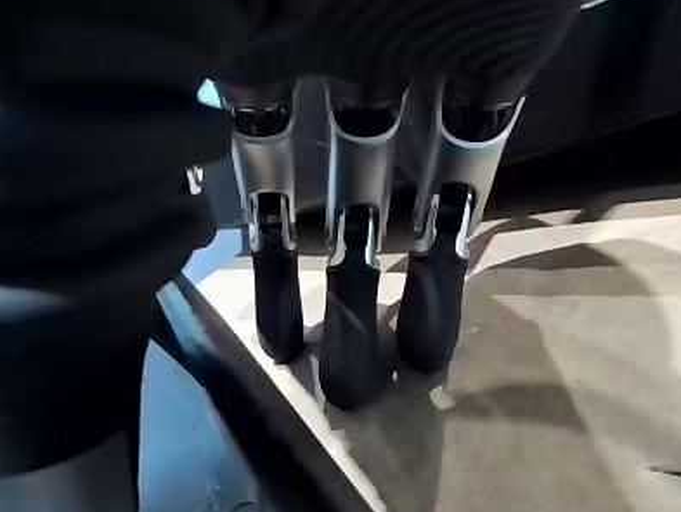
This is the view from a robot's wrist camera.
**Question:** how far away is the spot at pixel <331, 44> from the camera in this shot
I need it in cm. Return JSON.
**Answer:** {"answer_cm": 8.0}

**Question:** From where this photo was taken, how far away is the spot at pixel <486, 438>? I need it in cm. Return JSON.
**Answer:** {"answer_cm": 10.7}

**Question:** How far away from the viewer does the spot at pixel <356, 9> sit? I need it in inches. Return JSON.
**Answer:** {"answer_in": 2.8}

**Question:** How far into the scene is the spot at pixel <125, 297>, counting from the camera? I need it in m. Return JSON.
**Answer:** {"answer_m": 0.055}

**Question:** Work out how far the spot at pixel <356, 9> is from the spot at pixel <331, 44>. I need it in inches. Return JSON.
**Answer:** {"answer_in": 0.4}

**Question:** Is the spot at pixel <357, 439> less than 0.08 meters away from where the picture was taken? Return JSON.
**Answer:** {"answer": false}

